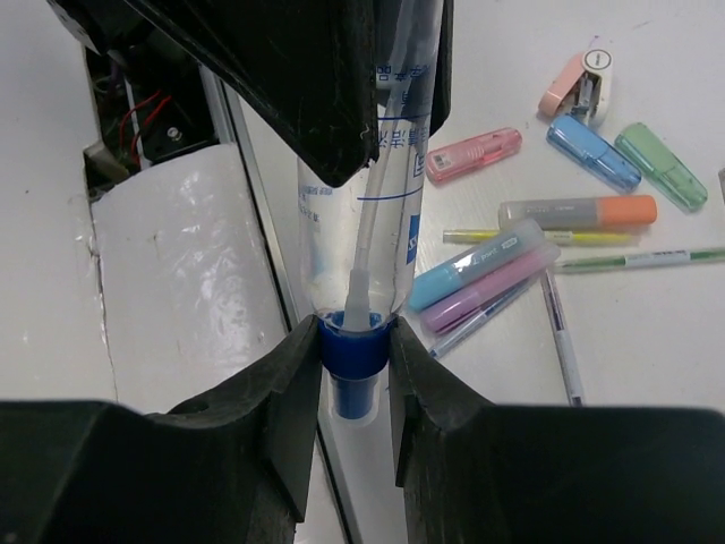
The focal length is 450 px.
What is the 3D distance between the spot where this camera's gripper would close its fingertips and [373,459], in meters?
0.209

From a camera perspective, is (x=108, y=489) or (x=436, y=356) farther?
(x=436, y=356)

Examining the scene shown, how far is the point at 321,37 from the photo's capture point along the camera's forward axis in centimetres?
7.9

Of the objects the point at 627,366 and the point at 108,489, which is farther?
the point at 627,366

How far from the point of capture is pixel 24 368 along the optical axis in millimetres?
370

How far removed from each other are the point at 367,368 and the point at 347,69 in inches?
3.30

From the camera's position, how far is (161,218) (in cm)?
39.1

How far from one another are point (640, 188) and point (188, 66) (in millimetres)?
422

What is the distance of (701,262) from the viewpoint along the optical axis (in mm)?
338

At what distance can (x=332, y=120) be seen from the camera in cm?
8.8

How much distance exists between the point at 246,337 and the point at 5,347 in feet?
0.712

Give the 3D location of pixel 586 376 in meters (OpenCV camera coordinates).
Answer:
(0.156, 0.079, 0.323)

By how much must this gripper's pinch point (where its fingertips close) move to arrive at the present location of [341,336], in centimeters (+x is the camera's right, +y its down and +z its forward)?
(-0.3, 0.0, -2.2)

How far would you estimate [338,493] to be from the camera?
31.7 cm

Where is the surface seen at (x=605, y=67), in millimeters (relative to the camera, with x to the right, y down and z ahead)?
(194, -167, 366)

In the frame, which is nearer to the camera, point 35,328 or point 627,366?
point 627,366

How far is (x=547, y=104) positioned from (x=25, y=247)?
482 millimetres

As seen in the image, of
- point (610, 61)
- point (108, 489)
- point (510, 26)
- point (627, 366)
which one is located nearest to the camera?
point (108, 489)

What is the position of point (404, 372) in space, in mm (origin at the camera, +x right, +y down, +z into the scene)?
(7, 22, 95)

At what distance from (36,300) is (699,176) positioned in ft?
1.877

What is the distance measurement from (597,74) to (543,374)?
250mm

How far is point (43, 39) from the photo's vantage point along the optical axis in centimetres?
47.3

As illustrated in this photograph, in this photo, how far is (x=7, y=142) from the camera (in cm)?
44.0

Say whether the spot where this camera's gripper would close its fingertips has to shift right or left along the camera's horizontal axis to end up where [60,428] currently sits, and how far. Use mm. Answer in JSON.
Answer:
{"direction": "left", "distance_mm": 17}

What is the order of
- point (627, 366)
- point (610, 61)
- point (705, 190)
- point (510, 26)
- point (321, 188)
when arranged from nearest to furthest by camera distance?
1. point (321, 188)
2. point (627, 366)
3. point (705, 190)
4. point (610, 61)
5. point (510, 26)

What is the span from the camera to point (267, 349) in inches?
13.65

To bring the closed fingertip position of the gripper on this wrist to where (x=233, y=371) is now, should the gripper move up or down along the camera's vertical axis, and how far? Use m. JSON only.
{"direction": "down", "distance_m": 0.060}
